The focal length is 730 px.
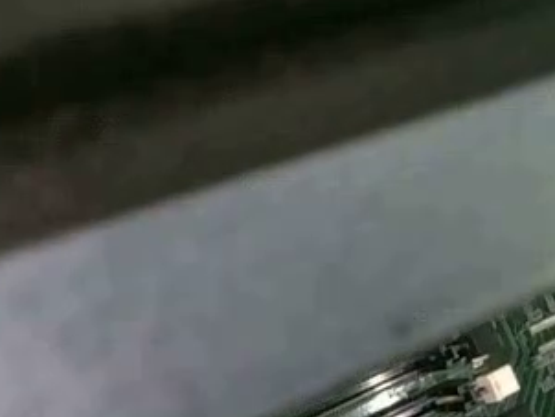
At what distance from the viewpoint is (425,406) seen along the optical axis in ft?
0.566

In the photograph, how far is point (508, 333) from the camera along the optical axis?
0.182 metres

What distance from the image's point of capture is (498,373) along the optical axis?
0.163 m

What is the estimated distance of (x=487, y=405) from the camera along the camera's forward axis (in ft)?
0.544

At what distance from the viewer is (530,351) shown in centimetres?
18.6
